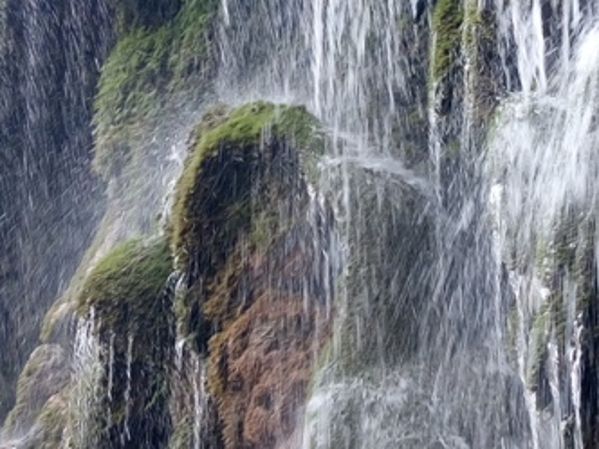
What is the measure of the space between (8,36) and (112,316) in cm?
451

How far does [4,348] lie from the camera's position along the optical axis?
11470 millimetres

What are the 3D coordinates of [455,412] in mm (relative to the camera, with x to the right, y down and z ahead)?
(832, 1000, 6915)

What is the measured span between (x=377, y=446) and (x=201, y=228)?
6.40ft

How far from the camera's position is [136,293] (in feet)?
27.4

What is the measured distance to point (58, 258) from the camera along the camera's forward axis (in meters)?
11.4

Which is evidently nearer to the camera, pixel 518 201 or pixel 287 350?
pixel 518 201

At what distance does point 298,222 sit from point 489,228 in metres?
1.25

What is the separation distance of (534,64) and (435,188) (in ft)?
4.01

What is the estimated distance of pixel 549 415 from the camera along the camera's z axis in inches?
214

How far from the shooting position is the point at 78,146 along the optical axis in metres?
11.6

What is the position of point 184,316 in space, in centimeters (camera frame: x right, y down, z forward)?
(-71, 57, 802)

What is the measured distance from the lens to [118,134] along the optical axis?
10934 millimetres

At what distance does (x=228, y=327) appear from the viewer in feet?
25.6

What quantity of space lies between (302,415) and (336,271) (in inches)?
34.0

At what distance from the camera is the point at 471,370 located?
7.04 m

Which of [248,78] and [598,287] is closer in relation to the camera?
[598,287]

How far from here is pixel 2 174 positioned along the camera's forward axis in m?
11.8

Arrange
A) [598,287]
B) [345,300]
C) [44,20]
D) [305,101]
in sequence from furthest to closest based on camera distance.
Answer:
[44,20] > [305,101] > [345,300] > [598,287]

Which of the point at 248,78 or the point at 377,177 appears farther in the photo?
the point at 248,78

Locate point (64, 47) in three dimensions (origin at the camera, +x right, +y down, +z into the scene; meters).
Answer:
(-2.14, -1.61, 11.77)

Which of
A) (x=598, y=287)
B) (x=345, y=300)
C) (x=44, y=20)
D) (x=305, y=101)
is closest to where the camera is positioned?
(x=598, y=287)

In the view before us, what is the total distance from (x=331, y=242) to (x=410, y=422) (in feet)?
4.04
